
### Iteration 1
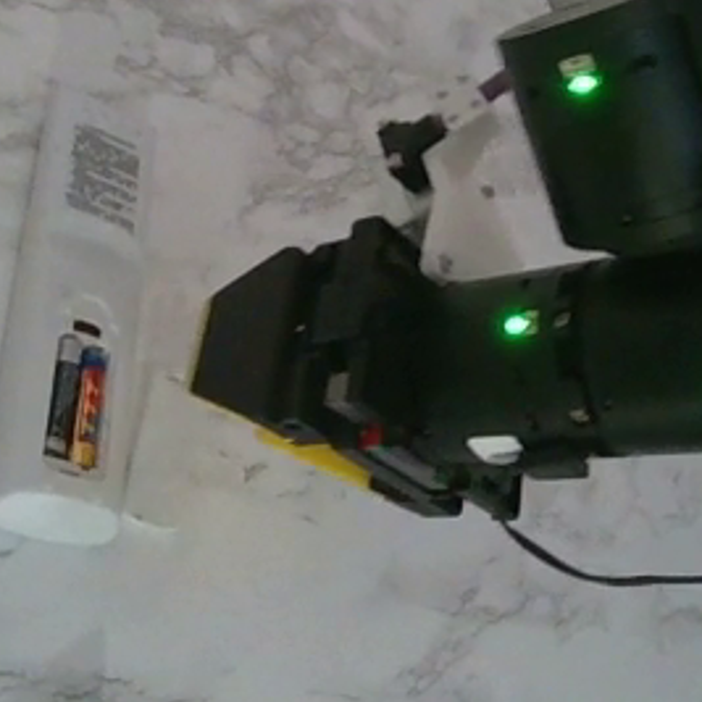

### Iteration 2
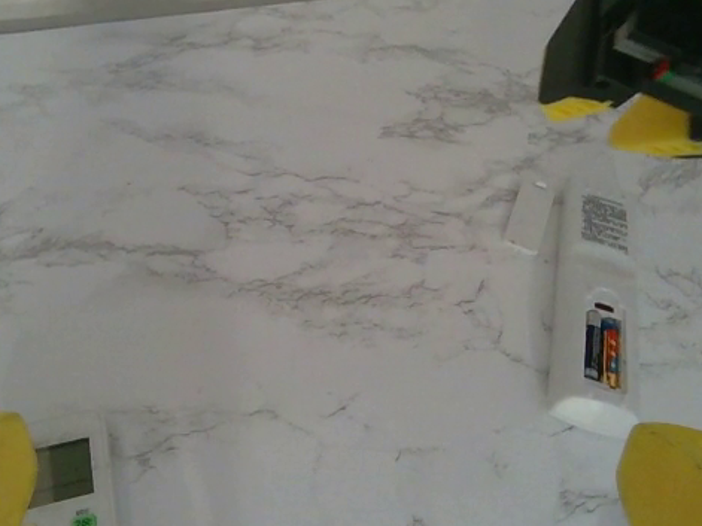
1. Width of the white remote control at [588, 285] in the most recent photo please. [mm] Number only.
52
